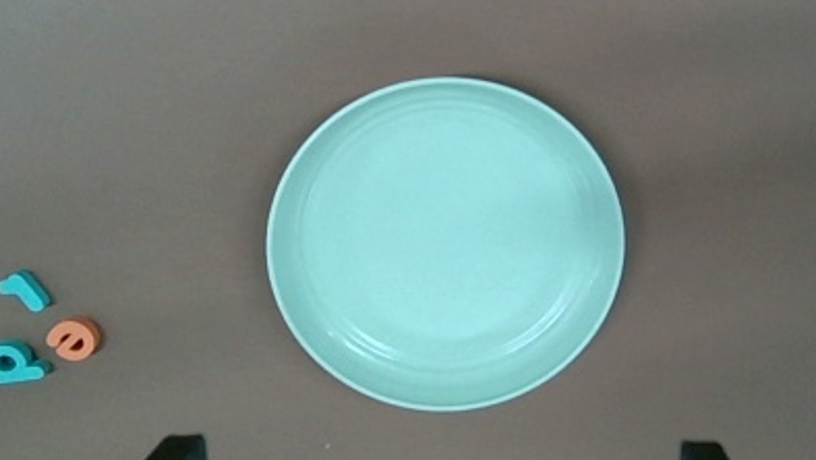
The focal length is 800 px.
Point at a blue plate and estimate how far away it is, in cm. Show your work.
Location: (446, 220)
Edge pixels: (268, 243), (624, 243)
Size in pixels = 624 - 268 = 356 px
Real size ≈ 19.8 cm
Distance = focal length · real size / size in pixels = 800 · 19.8 / 356 = 44.5 cm
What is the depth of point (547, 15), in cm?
44.0
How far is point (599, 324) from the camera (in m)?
0.466
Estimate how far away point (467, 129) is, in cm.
45.1
